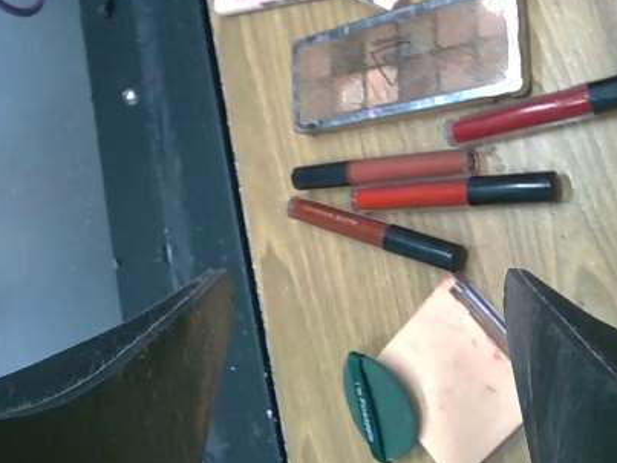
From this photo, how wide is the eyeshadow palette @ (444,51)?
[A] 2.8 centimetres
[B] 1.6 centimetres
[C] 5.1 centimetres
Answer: [C]
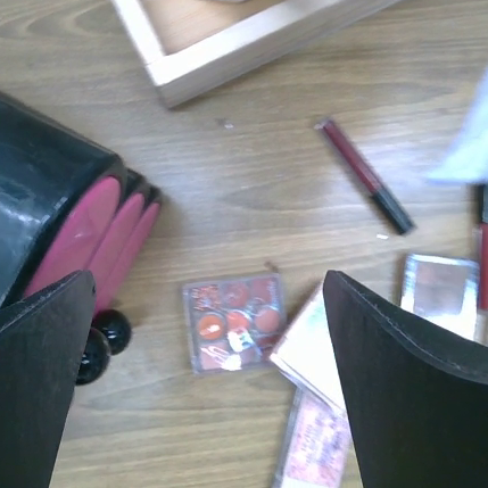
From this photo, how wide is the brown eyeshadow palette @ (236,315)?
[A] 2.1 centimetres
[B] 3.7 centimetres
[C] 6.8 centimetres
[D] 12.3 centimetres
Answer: [C]
